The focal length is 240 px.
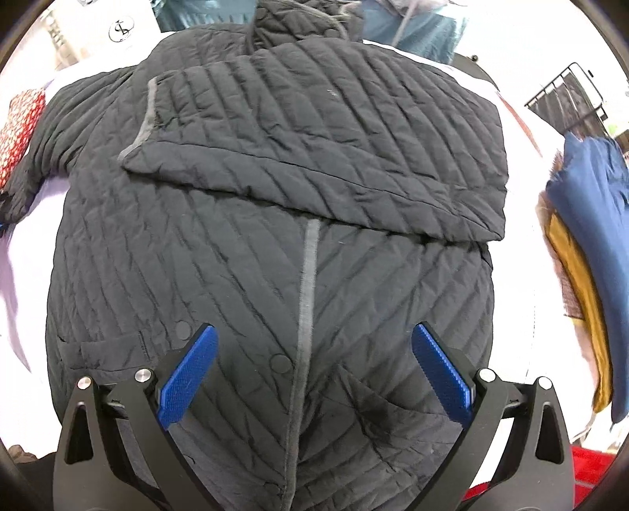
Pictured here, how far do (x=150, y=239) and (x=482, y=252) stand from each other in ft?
1.098

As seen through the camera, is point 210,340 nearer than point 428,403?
Yes

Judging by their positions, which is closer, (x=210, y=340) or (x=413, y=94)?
(x=210, y=340)

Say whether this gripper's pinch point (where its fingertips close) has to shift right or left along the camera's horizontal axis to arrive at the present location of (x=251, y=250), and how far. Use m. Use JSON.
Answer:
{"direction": "left", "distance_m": 0.050}

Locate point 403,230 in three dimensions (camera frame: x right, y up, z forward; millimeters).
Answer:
(81, 22, 204)

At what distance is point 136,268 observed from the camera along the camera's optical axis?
175mm

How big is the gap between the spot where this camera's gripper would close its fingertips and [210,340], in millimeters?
57

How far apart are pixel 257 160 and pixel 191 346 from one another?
0.529ft

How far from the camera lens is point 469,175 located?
20.6 cm

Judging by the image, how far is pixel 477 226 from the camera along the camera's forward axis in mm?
188

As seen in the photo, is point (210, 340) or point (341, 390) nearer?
point (210, 340)

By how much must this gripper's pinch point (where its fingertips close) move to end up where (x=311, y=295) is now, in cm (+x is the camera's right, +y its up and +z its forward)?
(-0.2, 0.5, 6.0)

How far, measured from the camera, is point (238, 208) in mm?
195

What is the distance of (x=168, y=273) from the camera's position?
0.179 m

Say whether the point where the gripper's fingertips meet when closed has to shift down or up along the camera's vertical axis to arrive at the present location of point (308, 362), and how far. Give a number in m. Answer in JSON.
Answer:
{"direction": "down", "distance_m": 0.047}

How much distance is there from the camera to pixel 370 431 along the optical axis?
0.516ft

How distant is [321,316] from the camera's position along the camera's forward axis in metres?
0.186

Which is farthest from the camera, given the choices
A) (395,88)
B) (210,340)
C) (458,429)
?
(395,88)

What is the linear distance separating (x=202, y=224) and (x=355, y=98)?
17.8 cm

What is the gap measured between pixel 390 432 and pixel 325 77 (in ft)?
1.052

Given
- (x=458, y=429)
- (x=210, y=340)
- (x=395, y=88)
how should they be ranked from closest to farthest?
(x=210, y=340), (x=458, y=429), (x=395, y=88)

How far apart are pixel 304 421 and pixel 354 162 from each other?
223 mm

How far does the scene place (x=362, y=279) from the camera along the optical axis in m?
0.196

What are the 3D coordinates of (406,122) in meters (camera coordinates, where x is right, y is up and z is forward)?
(0.090, 0.129, 0.196)

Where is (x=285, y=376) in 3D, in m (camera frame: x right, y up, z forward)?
(-0.021, -0.095, 0.171)

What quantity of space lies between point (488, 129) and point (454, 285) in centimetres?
19.3

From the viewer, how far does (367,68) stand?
0.183 meters
